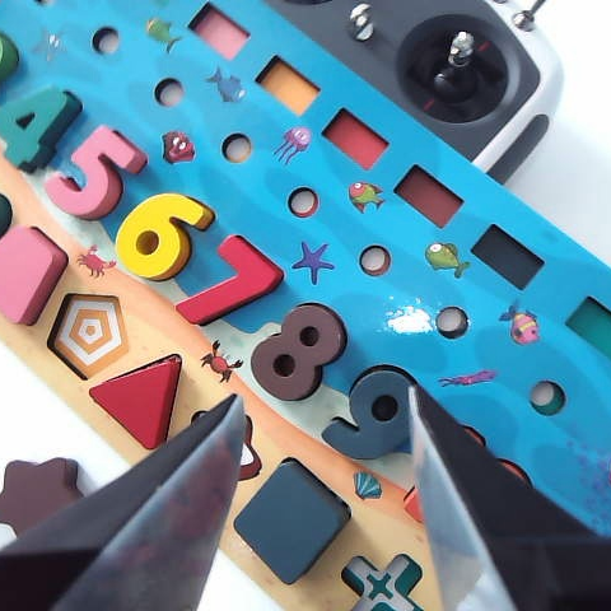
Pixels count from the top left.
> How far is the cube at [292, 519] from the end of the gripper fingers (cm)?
10.1 cm.
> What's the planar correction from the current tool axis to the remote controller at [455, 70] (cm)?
5.1 cm right; 6.6 cm up.
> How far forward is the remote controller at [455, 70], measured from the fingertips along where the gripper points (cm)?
16.2 cm.
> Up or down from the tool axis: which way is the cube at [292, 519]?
Down.
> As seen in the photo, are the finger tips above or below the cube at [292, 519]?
Above.
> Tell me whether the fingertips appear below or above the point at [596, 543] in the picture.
Above.
